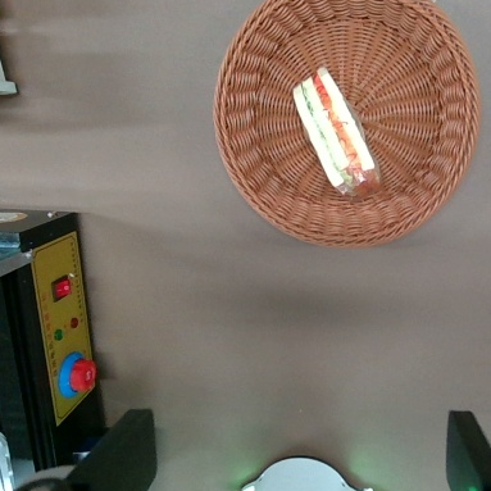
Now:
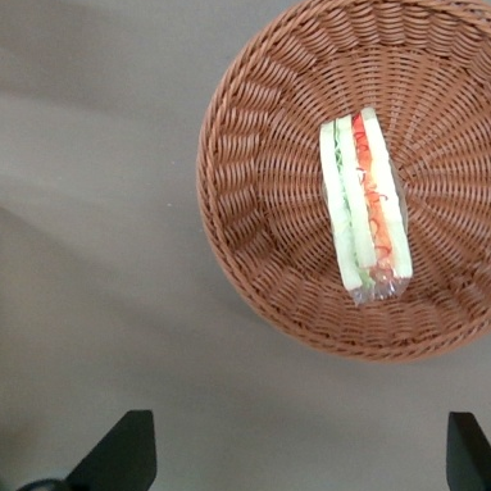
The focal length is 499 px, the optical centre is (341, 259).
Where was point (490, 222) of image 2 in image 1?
[430, 125]
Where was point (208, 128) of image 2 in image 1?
[217, 112]
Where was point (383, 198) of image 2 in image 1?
[345, 123]
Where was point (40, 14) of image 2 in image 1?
[83, 68]
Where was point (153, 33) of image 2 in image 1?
[161, 59]
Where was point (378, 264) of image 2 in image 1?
[351, 165]
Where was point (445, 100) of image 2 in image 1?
[373, 47]
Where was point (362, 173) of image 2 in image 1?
[327, 112]
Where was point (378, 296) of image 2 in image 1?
[356, 185]
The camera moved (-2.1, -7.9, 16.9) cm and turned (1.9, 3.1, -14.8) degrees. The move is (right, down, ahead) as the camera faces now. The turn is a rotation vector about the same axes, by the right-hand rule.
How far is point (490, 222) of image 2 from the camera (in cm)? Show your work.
Match in image 1: (430, 125)
Lens distortion: small
Corrected for the turn = (430, 125) rotated by (-1.9, -3.1, 14.8) degrees = (431, 167)
Disparity in x = 431 - 490 = -59 px
Pixels from centre = 431 - 341 = 90 px
Depth = (focal length * move right - pixels from centre * move ahead) / disparity = (499 * (-2.1) - 90 * 16.9) / (-59) = (-1047.9 - 1521) / (-59) = -2568.9 / (-59) = 43.5 cm
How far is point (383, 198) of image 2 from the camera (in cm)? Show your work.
Match in image 1: (345, 123)
Lens distortion: small
Corrected for the turn = (345, 123) rotated by (-1.9, -3.1, 14.8) degrees = (351, 143)
Disparity in y = 143 - 198 = -55 px
Pixels from centre = 143 - 259 = -116 px
Depth = (focal length * move down - pixels from centre * move ahead) / disparity = (499 * (-7.9) - (-116) * 16.9) / (-55) = (-3942.1 - (-1960.4)) / (-55) = -1981.7 / (-55) = 36.0 cm
